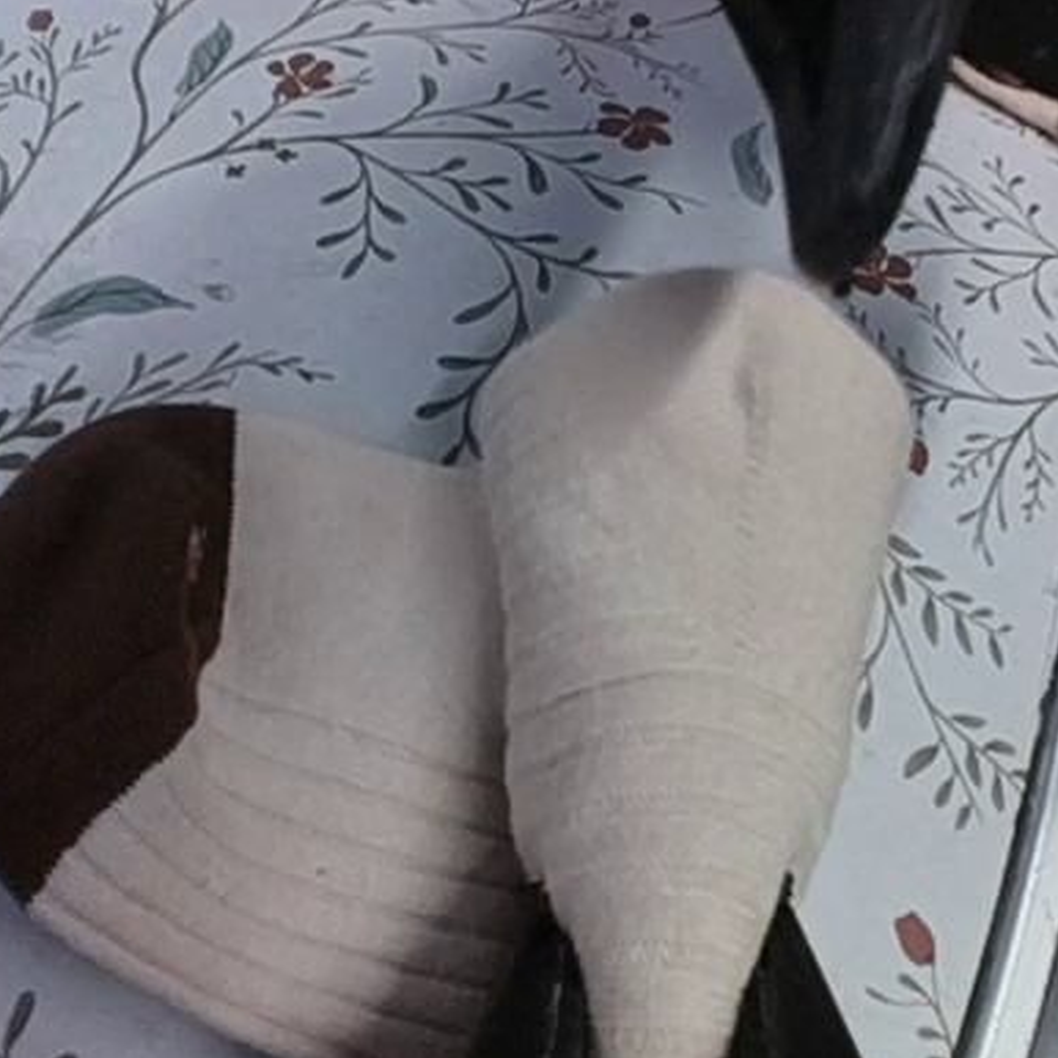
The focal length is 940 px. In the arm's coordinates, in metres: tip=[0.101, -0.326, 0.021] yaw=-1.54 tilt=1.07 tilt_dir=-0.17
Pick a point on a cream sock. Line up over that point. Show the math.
Cream sock: pixel (696, 443)
Spot straight below the gripper: (662, 939)
Error right in the image ≈ -0.004 m
Error up in the image ≈ 0.049 m
Image right, in the arm's axes = (cos(yaw), sin(yaw)) = (cos(-1.54), sin(-1.54)) = (0.031, -1.000)
Image up, in the arm's axes = (-sin(yaw), cos(yaw)) = (1.000, 0.031)
Move = error right × image right + error up × image up = -0.004 × (0.031, -1.000) + 0.049 × (1.000, 0.031) = (0.049, 0.006) m
Goal = tip + move = (0.101, -0.326) + (0.049, 0.006) = (0.150, -0.320) m
Length of the move = √(0.049² + 0.006²) = 0.049 m
Lined up before the move (within 0.02 m)? 0.049 ≥ 0.02, so no
